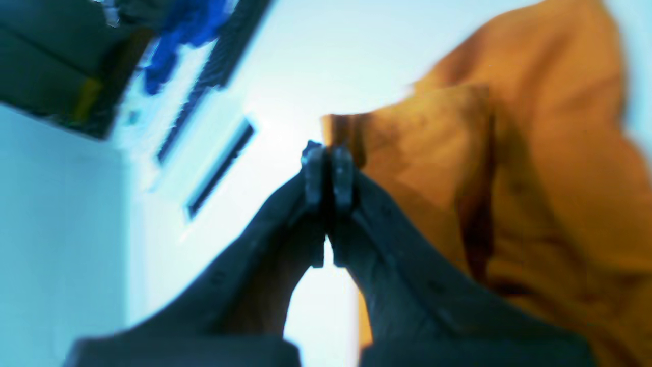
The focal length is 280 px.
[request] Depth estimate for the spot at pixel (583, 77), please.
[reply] 0.16 m
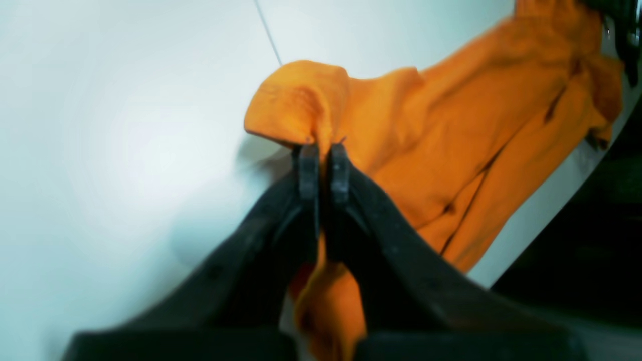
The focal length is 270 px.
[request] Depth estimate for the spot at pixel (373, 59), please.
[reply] 0.19 m
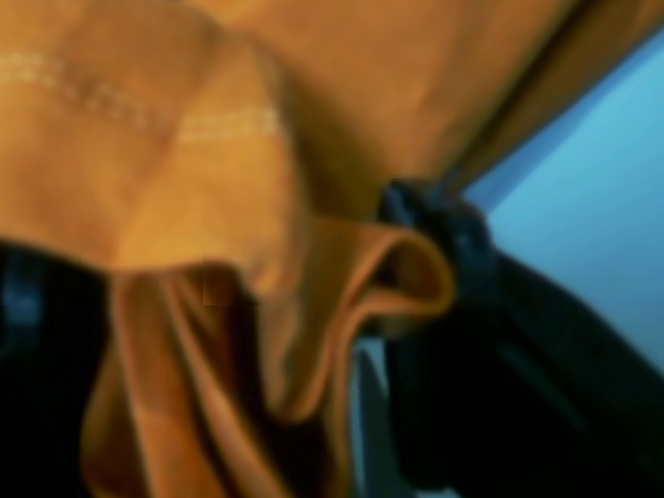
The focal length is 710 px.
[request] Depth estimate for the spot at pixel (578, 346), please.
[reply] 0.07 m
